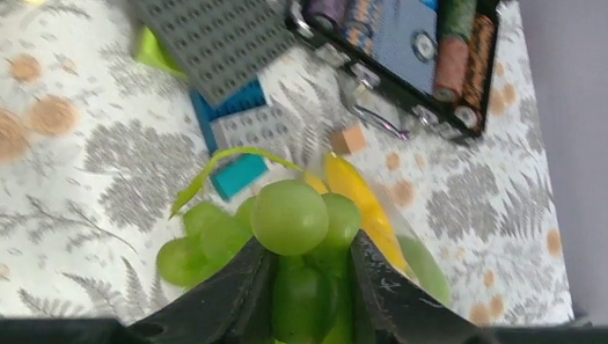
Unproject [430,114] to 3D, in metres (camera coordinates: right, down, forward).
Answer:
(0.146, -0.067, 0.568)

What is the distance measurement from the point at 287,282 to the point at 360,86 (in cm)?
42.0

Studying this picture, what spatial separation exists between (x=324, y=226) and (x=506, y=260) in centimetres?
62.9

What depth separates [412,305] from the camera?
8.5 centimetres

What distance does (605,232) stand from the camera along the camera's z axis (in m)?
0.740

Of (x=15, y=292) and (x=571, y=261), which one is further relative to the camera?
(x=571, y=261)

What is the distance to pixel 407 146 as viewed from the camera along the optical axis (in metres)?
0.589

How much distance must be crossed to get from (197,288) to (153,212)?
0.332 meters

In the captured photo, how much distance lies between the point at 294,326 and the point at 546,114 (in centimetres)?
78.7

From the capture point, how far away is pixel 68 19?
15.42 inches

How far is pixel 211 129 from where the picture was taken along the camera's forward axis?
1.400ft

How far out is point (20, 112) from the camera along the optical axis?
365 mm

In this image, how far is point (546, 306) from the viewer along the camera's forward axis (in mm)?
715

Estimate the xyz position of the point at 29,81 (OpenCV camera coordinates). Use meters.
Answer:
(-0.202, -0.067, 0.371)

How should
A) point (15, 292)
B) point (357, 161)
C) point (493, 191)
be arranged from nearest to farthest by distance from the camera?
point (15, 292) → point (357, 161) → point (493, 191)

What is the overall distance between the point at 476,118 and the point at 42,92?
0.482m

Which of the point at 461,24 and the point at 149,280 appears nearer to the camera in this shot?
the point at 149,280

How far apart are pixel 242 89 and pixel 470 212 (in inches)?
14.02

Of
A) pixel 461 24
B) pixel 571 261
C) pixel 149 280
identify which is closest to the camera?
pixel 149 280

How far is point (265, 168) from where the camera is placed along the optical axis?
0.464 meters

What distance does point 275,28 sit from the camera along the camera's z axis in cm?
48.4

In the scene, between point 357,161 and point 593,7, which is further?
point 593,7

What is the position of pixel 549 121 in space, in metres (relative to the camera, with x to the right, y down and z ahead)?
(0.397, -0.082, 0.788)
